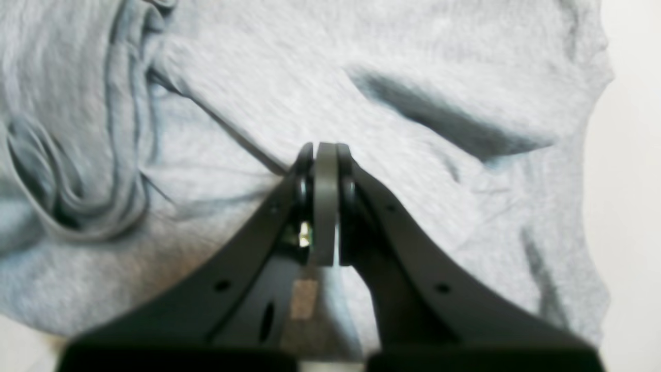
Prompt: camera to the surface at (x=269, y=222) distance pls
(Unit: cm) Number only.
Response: 7.8

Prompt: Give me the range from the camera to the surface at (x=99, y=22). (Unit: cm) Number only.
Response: 13.1

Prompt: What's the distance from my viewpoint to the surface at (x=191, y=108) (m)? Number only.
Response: 0.150

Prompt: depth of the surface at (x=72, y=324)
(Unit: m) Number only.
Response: 0.131

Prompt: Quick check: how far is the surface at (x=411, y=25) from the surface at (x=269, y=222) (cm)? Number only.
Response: 15.9

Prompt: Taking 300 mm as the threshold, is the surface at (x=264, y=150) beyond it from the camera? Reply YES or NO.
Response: NO

